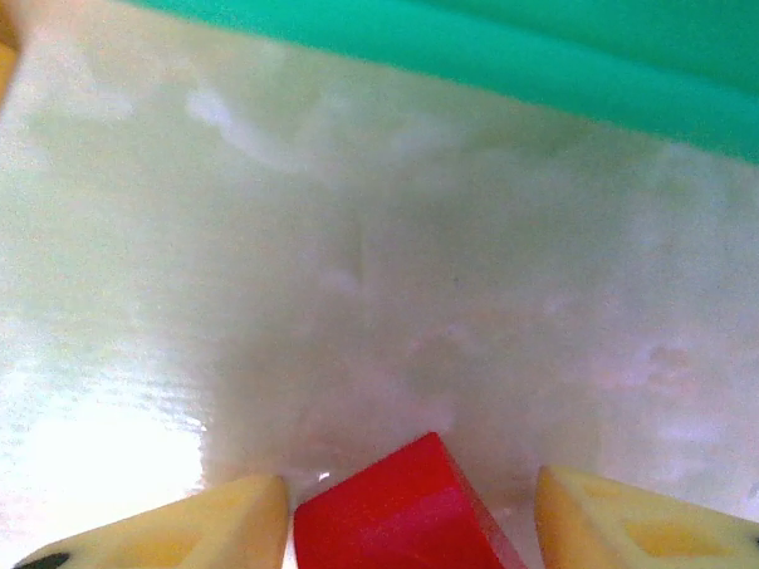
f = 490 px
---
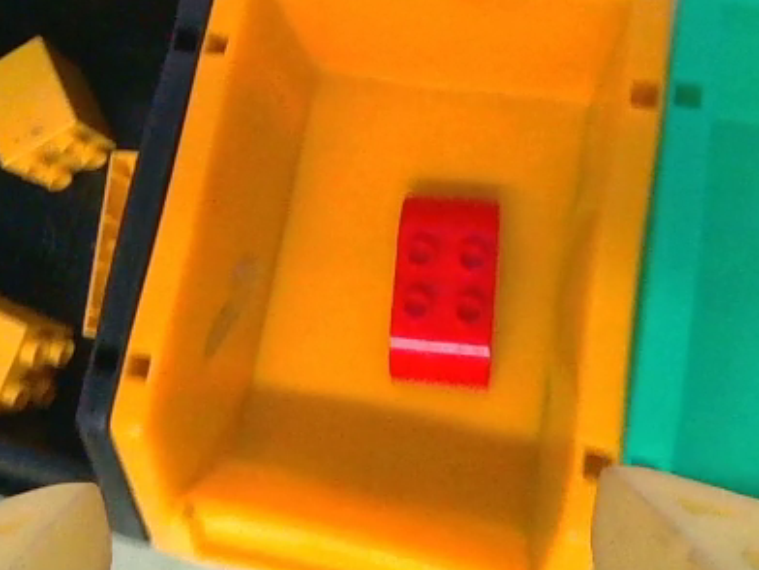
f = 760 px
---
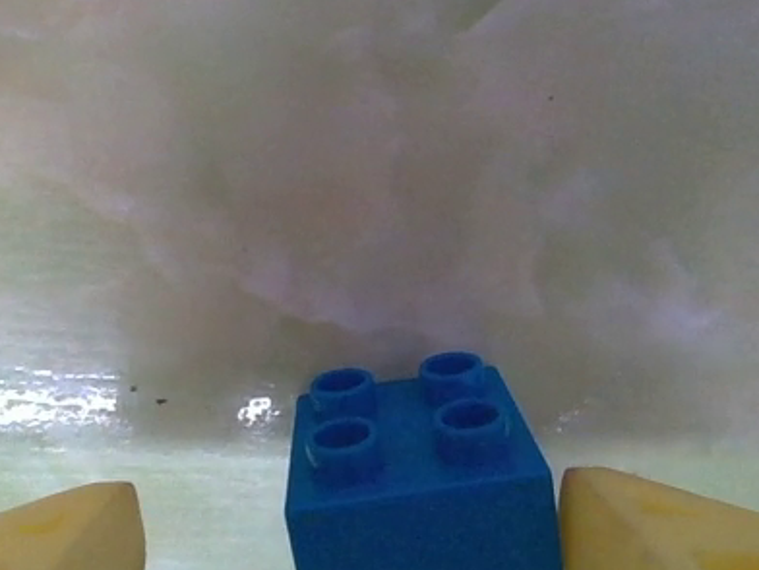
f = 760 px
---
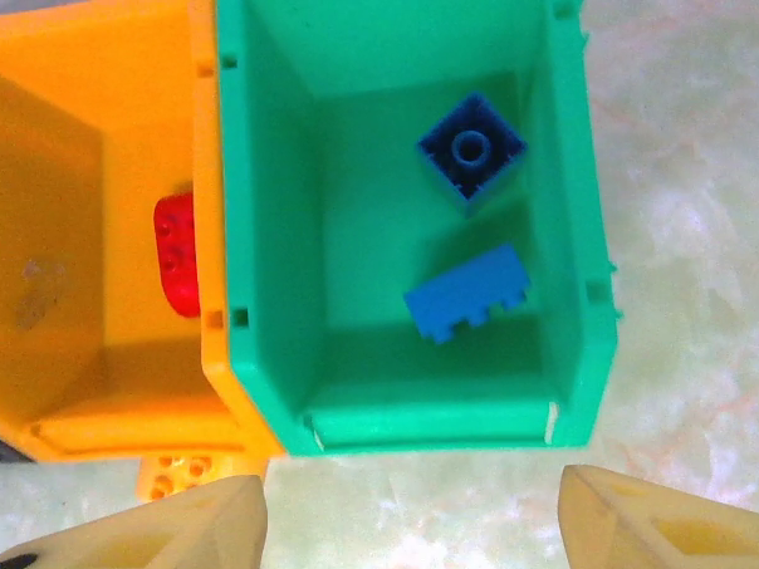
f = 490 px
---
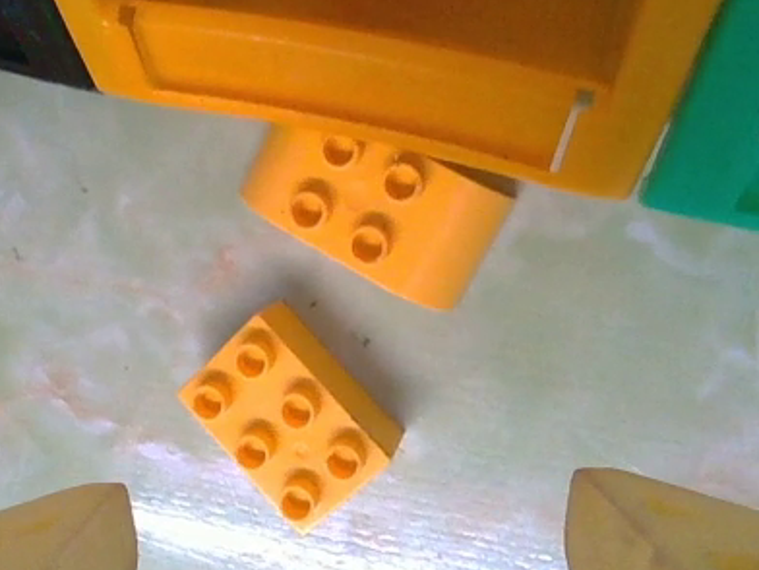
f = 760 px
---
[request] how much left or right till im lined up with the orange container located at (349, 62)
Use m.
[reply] right by 0.001
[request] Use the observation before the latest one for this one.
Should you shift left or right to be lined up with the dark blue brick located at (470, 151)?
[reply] right
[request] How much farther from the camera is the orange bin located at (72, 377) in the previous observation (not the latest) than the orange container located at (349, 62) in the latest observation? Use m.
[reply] 0.083
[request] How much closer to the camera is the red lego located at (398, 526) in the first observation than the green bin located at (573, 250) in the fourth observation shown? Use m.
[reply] 0.073
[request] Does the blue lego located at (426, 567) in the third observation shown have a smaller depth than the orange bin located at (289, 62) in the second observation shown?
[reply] yes
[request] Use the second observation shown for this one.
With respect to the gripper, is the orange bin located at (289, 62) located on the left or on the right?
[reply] left
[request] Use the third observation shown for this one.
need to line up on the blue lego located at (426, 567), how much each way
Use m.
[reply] right by 0.009, down by 0.001
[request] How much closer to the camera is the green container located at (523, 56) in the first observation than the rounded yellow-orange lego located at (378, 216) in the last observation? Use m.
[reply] 0.124
